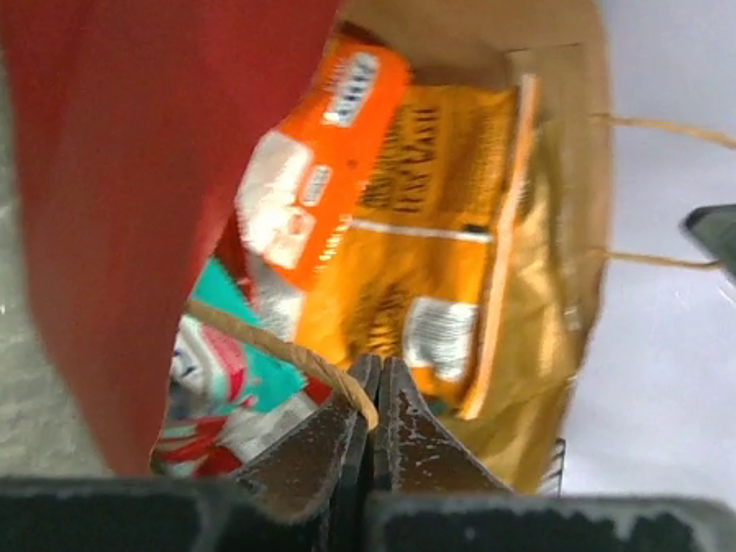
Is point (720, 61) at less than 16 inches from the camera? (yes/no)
no
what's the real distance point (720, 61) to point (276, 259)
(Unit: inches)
Roughly 27.9 inches in a straight line.
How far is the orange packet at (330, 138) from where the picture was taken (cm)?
The orange packet at (330, 138) sits about 32.8 centimeters away.
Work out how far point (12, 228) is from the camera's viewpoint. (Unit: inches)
Estimated at 14.6 inches.
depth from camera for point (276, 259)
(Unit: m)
0.326 meters or so.
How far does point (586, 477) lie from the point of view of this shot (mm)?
That's 914 millimeters.
